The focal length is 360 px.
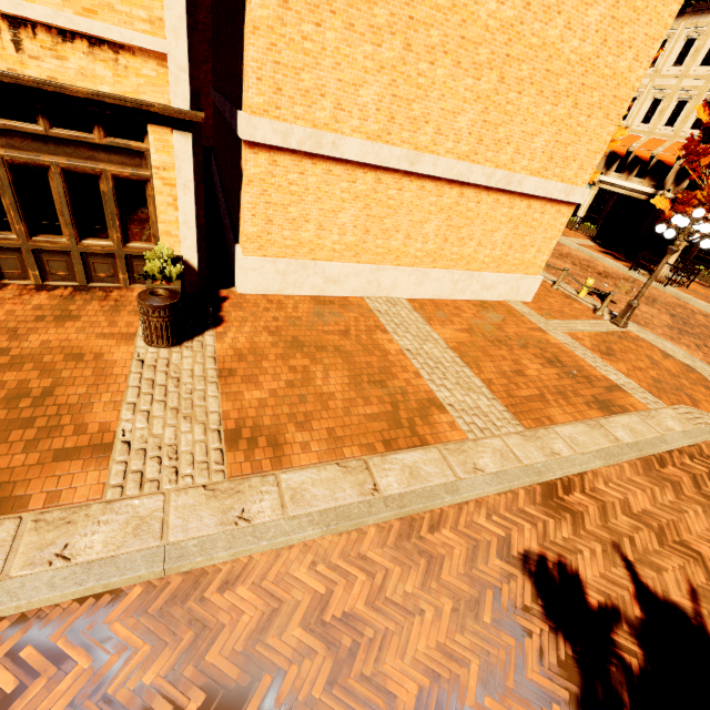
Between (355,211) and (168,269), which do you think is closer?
(168,269)

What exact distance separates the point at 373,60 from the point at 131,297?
21.4 ft

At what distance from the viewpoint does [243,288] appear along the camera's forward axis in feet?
27.0

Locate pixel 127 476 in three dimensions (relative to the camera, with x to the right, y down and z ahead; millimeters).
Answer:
(-2644, 1409, 4117)

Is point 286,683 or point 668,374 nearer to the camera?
point 286,683

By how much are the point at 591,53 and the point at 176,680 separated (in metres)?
12.5

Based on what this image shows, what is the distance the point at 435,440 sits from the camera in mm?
5645

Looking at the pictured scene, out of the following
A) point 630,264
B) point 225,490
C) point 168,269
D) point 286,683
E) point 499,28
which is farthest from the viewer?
point 630,264

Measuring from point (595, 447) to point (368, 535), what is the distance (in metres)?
4.58

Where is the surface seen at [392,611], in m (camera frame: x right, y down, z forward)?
(0.38, 2.65, 3.67)

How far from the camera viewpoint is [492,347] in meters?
8.62

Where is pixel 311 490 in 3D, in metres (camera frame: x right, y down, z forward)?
(-0.55, 1.70, 4.45)

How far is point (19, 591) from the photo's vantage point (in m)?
3.07

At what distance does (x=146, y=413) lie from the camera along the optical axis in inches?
193

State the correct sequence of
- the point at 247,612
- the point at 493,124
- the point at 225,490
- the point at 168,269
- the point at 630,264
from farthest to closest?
the point at 630,264 > the point at 493,124 > the point at 168,269 > the point at 225,490 > the point at 247,612

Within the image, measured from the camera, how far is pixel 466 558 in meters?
4.30

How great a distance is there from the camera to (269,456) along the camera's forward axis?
4.76m

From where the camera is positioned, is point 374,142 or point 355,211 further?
point 355,211

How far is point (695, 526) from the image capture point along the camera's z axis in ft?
17.9

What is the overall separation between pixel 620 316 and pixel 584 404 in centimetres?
603

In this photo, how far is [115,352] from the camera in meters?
5.81

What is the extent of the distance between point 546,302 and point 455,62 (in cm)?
792

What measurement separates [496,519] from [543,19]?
372 inches
